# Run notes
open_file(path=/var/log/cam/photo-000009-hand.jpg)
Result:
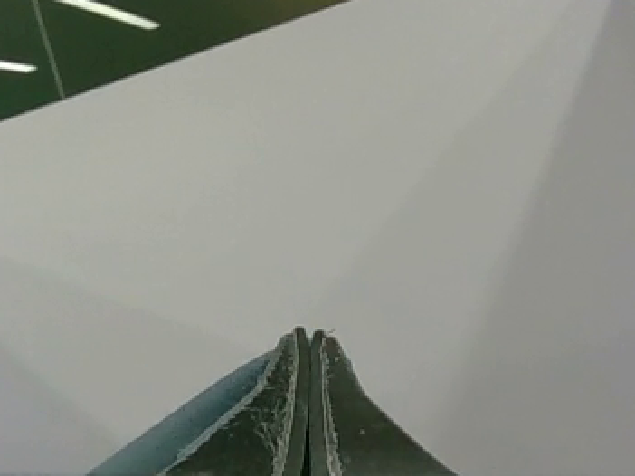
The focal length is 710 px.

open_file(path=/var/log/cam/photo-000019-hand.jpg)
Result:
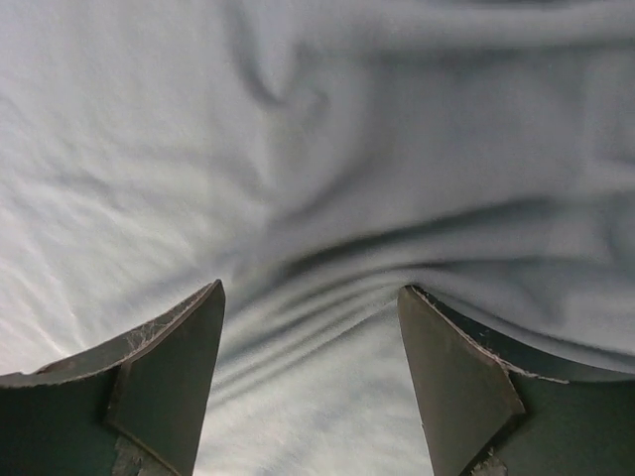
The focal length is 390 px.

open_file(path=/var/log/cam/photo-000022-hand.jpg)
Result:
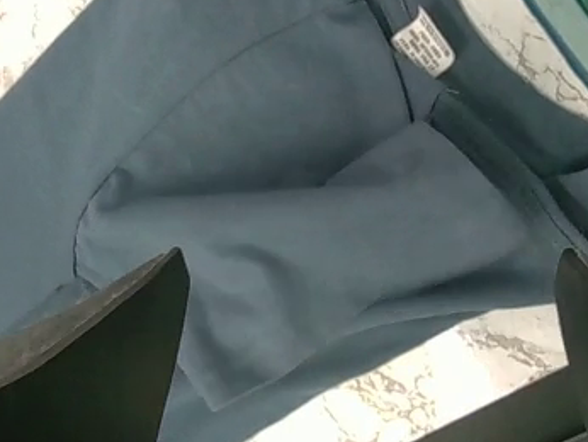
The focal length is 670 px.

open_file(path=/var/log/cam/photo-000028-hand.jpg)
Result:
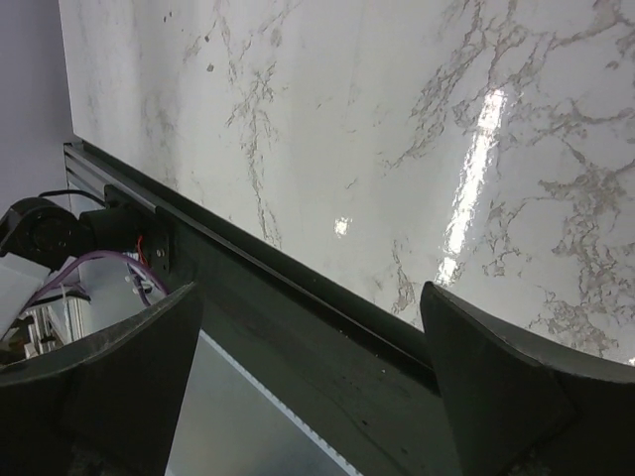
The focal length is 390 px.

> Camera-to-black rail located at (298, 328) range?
34.0cm
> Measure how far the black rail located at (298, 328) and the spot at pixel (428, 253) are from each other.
14.8cm
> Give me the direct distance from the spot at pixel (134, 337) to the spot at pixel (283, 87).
24.8cm
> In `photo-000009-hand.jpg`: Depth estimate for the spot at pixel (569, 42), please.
81.1cm
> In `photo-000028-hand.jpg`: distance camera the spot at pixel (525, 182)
19.5cm
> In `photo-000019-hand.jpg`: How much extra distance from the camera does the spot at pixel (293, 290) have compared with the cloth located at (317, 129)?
2.7cm
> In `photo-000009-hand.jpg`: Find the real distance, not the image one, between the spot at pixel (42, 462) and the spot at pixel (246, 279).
45.2cm
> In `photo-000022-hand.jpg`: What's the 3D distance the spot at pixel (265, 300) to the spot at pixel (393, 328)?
6.1cm
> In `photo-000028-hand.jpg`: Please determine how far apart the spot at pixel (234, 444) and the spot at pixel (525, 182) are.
44.4cm
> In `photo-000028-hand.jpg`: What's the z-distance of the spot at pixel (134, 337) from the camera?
9.4cm
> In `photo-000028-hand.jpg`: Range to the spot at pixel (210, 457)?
52.7cm
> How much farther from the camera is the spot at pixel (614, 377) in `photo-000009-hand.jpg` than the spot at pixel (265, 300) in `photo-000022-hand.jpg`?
54.5cm
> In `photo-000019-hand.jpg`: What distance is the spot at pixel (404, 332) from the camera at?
14.3cm
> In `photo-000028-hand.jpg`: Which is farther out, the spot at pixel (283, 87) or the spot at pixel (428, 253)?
The spot at pixel (283, 87)
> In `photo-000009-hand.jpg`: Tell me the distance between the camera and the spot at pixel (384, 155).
87.8cm
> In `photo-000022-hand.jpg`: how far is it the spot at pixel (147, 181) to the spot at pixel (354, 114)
12.2cm
